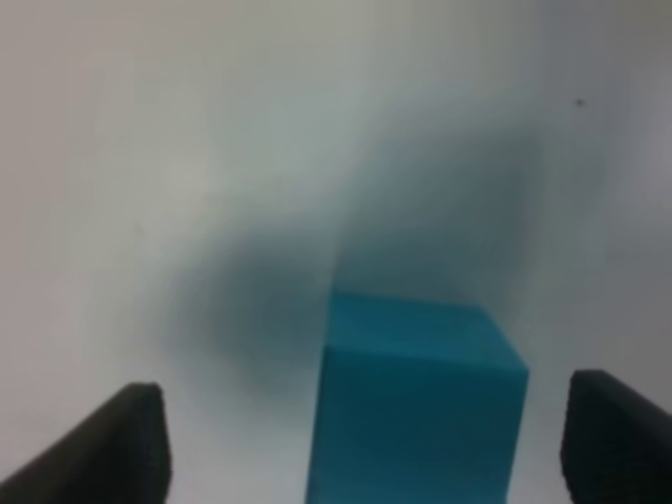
Let me know the depth of the spot at pixel [117, 416]. Answer in inches. Answer: 4.0 in
At what distance from the camera does the spot at pixel [567, 300] appear (inches)? Answer: 6.8 in
At what distance from the camera does the spot at pixel [425, 125] appear (inches)? Answer: 6.5 in
